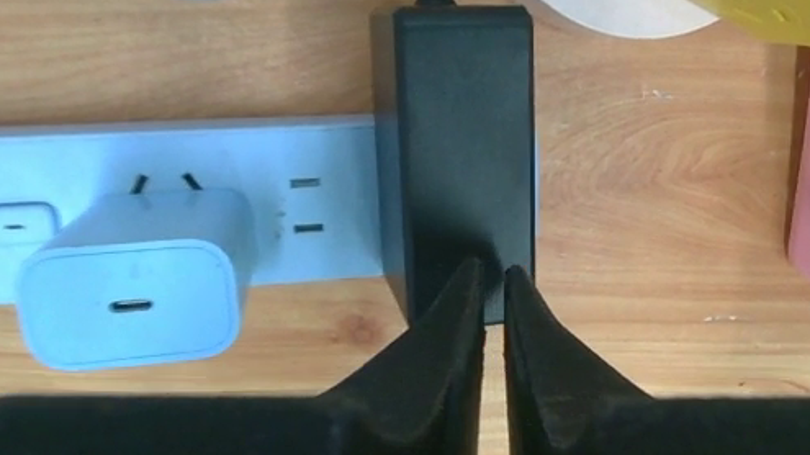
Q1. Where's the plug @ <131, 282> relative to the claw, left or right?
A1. Left.

